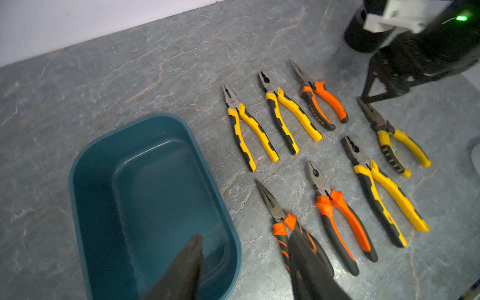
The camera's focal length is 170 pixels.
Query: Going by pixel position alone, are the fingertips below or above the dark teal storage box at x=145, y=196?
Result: below
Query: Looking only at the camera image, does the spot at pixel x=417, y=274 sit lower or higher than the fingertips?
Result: lower
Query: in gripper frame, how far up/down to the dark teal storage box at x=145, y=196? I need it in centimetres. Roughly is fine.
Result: 10 cm down
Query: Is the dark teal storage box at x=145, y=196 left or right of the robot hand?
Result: left
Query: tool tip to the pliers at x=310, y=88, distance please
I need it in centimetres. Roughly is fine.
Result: 32 cm
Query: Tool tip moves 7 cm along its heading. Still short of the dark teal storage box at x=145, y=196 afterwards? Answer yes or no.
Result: yes
